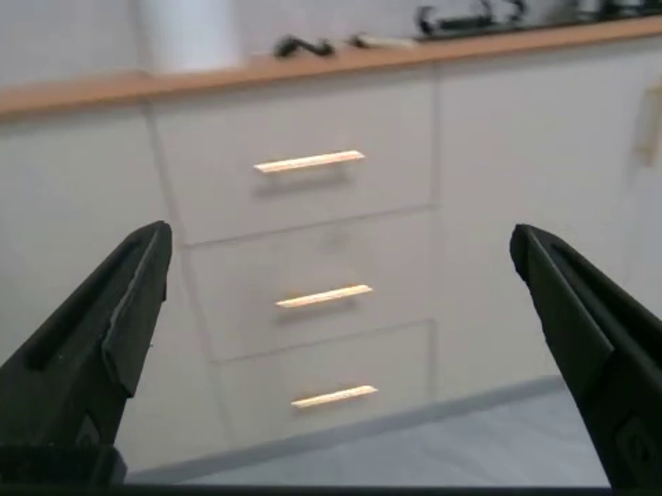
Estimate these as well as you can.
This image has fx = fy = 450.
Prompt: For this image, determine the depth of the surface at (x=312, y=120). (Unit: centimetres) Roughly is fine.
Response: The depth is 65 centimetres.

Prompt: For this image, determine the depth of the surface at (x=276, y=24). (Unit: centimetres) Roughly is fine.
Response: The depth is 110 centimetres.

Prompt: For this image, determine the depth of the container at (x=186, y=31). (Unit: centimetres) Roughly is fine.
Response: The depth is 57 centimetres.

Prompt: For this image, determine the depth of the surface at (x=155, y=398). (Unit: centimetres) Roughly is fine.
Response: The depth is 78 centimetres.

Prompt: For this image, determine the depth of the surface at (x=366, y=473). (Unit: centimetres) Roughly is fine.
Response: The depth is 93 centimetres.

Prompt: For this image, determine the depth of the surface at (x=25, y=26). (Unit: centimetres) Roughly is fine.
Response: The depth is 98 centimetres.

